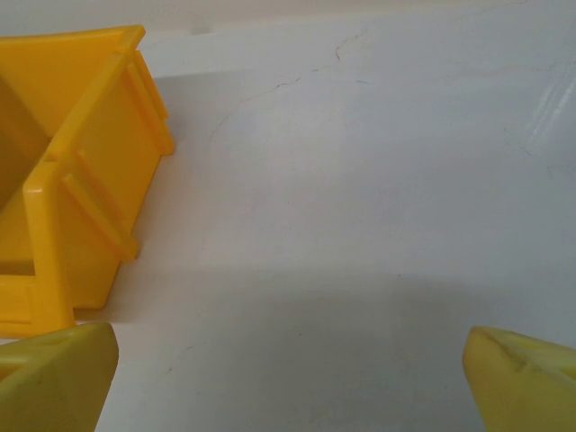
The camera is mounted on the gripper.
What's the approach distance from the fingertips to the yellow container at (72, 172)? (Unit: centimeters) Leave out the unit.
7.4
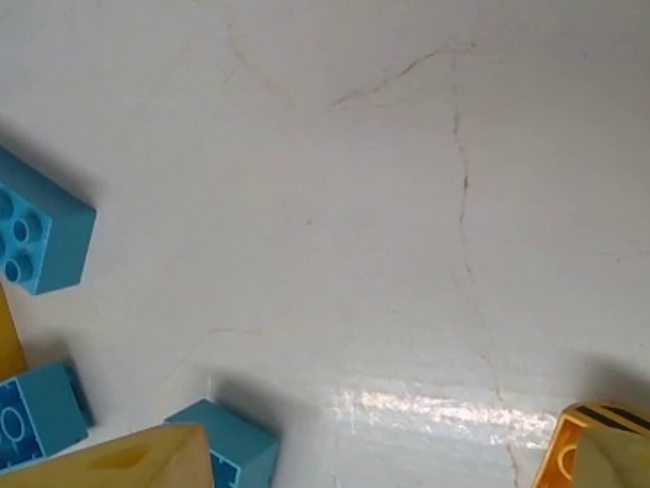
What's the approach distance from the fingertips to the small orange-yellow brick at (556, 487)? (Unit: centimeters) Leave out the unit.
5.0
